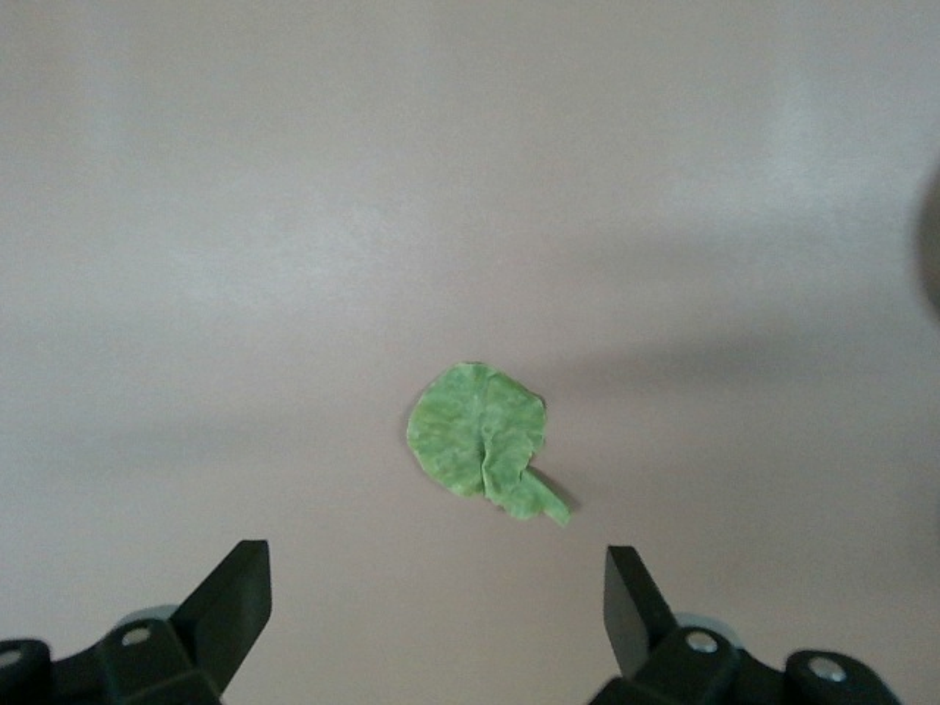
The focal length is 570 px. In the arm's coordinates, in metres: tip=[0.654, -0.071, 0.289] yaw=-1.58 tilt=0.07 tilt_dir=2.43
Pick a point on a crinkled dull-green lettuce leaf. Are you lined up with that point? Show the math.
Crinkled dull-green lettuce leaf: at (478, 422)
Going straight down, the gripper lands at: (479, 385)
Error right in the picture ≈ -0.001 m
Error up in the picture ≈ -0.029 m
Picture right, in the arm's axes = (cos(yaw), sin(yaw)) = (cos(-1.58), sin(-1.58)) = (-0.009, -1.000)
Picture up, in the arm's axes = (-sin(yaw), cos(yaw)) = (1.000, -0.009)
Move = error right × picture right + error up × picture up = -0.001 × (-0.009, -1.000) + (-0.029) × (1.000, -0.009) = (-0.029, 0.001) m
New position = tip + move = (0.654, -0.071) + (-0.029, 0.001) = (0.625, -0.070) m
Distance to move = √((-0.029)² + 0.001²) = 0.029 m
Lined up (within 0.02 m)? 0.029 ≥ 0.02, so no
